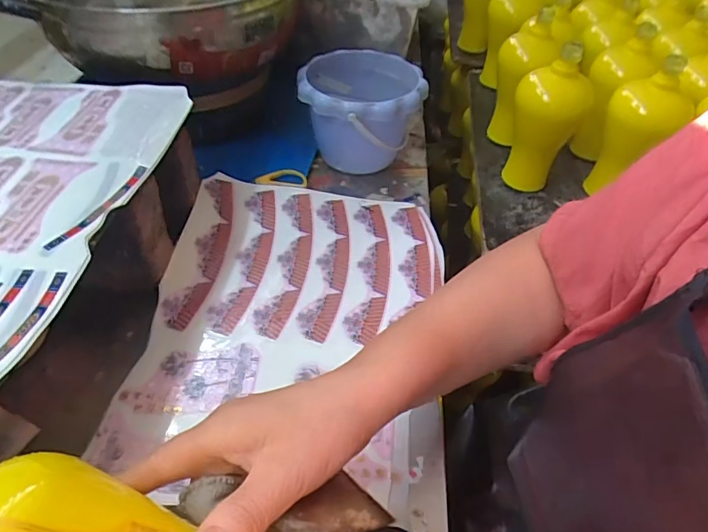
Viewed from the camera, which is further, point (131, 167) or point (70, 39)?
point (70, 39)

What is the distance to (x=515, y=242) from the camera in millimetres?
393

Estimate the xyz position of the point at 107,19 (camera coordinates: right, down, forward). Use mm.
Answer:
(-243, -243, 467)

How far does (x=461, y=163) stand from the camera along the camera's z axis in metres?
1.215

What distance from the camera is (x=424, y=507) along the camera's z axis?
350mm

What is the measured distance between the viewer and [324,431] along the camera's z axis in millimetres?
244

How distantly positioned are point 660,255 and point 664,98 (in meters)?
0.538

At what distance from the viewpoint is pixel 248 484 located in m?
0.230

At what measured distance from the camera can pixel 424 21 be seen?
2.068 m

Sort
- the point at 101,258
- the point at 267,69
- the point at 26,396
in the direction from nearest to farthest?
the point at 26,396 → the point at 101,258 → the point at 267,69

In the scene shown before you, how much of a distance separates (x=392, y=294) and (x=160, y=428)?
245 mm

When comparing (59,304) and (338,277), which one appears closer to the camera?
(59,304)

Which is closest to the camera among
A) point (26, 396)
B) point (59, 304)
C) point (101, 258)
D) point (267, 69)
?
point (59, 304)

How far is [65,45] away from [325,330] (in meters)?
0.413

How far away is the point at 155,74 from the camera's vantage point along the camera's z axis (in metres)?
0.518

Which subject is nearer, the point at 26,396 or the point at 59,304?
the point at 59,304

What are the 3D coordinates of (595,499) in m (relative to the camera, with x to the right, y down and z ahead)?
(0.111, 0.108, 0.218)

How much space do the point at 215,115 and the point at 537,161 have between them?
0.472 meters

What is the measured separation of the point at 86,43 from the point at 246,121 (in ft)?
0.751

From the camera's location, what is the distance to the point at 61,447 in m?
0.360

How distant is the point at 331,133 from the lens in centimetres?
59.0

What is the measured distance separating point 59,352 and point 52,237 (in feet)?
0.442

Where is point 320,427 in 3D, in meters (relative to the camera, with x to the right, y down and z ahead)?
(-0.017, 0.083, 0.244)
